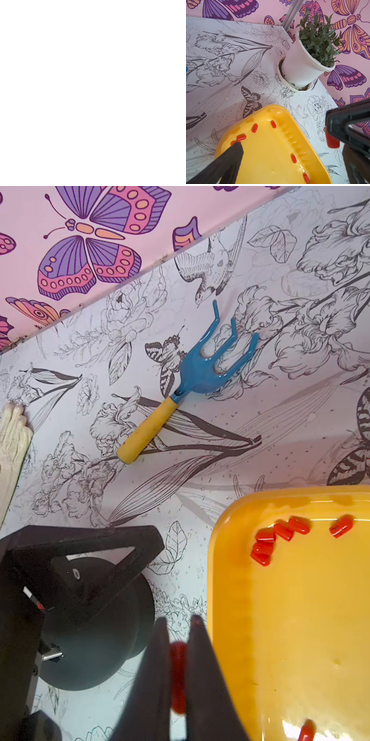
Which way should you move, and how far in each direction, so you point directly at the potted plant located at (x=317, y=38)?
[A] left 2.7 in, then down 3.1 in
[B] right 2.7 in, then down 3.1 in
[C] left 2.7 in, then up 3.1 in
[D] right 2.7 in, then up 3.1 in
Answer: D
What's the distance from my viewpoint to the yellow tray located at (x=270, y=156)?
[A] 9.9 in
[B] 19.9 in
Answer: A
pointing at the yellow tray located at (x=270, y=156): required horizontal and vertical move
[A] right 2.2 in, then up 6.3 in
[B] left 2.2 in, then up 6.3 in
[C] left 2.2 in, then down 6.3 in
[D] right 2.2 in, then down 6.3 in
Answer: C
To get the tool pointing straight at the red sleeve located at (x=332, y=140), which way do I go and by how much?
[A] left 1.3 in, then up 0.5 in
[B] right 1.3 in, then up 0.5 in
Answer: B
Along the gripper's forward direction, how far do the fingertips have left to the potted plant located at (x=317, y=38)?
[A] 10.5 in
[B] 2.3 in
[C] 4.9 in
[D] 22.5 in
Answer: A
